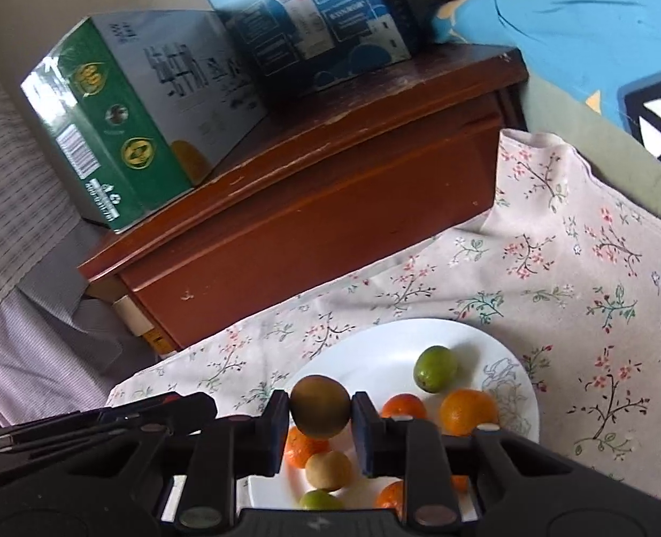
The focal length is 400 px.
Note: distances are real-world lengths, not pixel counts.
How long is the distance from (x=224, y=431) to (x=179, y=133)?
32.4cm

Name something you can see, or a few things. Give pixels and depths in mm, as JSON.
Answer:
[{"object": "tan fruit", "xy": [328, 470], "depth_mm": 225}, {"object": "white plate", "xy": [504, 370], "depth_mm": 239}, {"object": "brown-green kiwi", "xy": [320, 406], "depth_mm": 134}]

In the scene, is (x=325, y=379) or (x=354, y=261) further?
(x=354, y=261)

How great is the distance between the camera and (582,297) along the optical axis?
0.26m

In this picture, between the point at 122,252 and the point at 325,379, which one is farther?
the point at 122,252

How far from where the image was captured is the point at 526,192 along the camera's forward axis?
12.43 inches

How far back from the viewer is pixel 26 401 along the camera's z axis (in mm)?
516

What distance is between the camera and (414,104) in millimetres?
306

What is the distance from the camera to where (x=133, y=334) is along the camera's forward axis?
1.955 ft

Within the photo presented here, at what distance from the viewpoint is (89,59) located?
0.27 meters

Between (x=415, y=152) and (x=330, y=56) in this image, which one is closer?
(x=415, y=152)

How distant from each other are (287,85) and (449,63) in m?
0.29

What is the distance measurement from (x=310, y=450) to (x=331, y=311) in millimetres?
157

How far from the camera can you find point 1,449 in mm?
127

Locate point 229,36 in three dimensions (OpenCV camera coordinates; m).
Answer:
(-0.147, -0.353, 0.515)

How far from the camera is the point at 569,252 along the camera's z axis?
0.969 feet

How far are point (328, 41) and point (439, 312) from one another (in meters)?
0.39

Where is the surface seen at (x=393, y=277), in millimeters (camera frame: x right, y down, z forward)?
(63, 9, 392)
